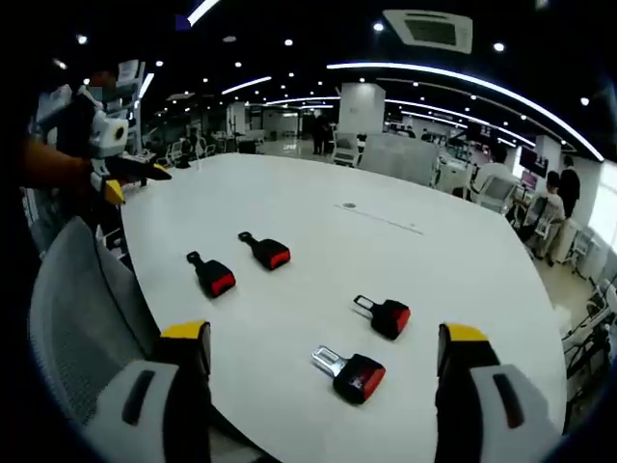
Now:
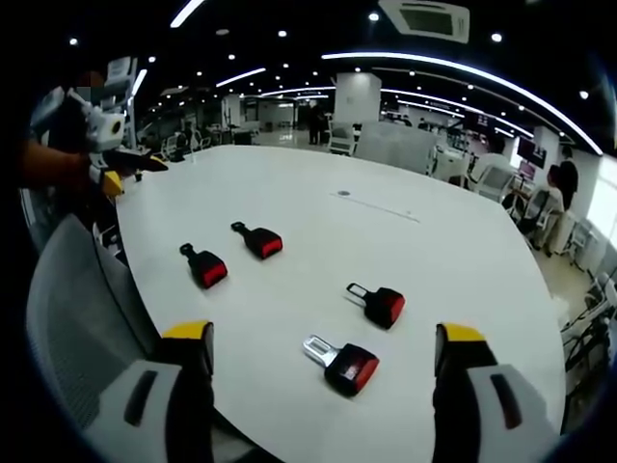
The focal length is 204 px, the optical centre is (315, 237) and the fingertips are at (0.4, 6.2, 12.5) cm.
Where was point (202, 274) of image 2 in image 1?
[210, 283]
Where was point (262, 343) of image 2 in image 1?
[271, 353]
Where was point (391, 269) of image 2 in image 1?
[396, 279]
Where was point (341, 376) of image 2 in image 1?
[349, 385]
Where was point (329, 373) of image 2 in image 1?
[337, 383]
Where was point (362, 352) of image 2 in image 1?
[370, 362]
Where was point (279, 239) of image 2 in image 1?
[287, 251]
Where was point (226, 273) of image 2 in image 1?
[234, 283]
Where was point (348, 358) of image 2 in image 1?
[356, 368]
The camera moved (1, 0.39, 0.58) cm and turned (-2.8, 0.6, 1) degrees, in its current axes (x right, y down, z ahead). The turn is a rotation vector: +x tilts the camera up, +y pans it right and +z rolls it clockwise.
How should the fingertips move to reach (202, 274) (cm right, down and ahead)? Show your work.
Match in image 1: (210, 283)
Lens distortion: too large to triangulate
Depth by eye ~ 28.2 cm
Right of the camera ~ -17.7 cm
Down from the camera ~ 5.9 cm
From the fingertips = (right, down, depth) - fingertips = (-17.7, 5.9, 28.2) - (0.4, 6.2, 12.5) = (-18.1, -0.3, 15.7) cm
Between the fingers? no
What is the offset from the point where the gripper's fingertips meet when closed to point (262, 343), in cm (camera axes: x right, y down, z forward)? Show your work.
Match in image 1: (271, 353)
Lens distortion: large, but it has little effect on this depth
Corrected for the turn = (271, 353) rotated by (2.8, -0.6, -1) degrees = (272, 341)
Disparity in x = 272 - 262 = 10 px
Pixels from centre = 272 - 315 = -43 px
Depth = (focal length * move right - pixels from centre * move ahead) / disparity = (204 * 1 - (-43) * 0.58) / 10 = (204 - (-24.94)) / 10 = 228.94 / 10 = 22.9 cm
Right of the camera ~ -6.7 cm
Down from the camera ~ 13.7 cm
From the fingertips = (right, down, depth) - fingertips = (-6.7, 13.7, 22.9) - (0.4, 6.2, 12.5) = (-7.1, 7.5, 10.4) cm
Between the fingers? no
